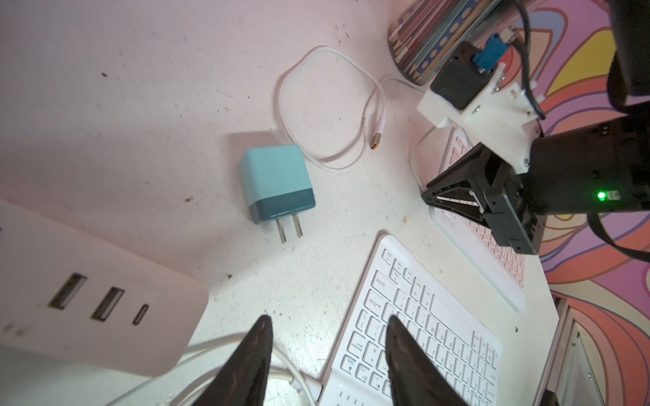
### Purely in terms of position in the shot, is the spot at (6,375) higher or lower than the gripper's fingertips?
lower

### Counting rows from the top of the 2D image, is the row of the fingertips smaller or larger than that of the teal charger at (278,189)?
larger

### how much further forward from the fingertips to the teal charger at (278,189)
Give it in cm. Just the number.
7.0

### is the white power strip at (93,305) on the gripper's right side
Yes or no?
no

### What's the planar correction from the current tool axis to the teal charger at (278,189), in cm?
left: 3.0, up: 2.8

